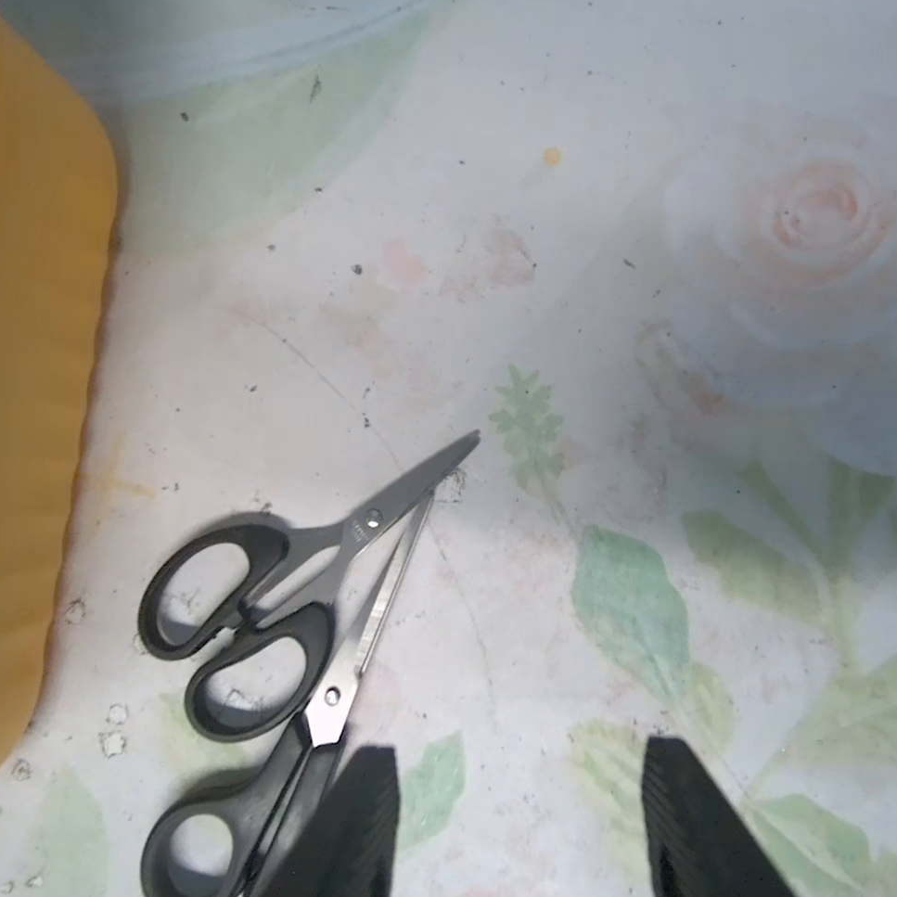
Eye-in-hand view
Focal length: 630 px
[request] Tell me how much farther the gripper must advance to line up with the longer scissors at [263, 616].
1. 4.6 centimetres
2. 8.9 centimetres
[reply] 2.
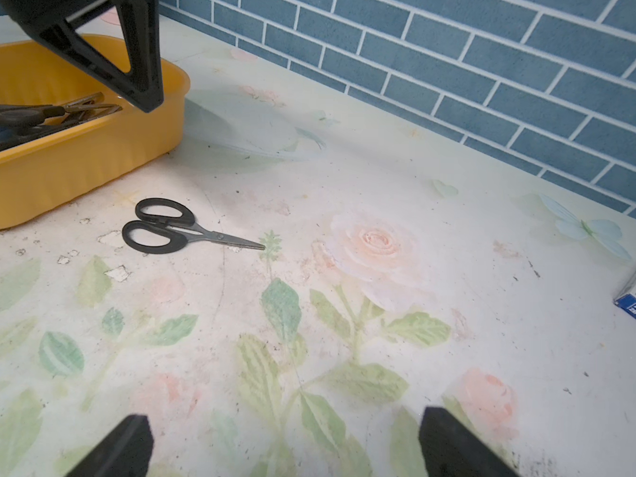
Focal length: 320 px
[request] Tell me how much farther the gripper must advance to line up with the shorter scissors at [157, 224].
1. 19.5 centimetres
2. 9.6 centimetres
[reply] 1.
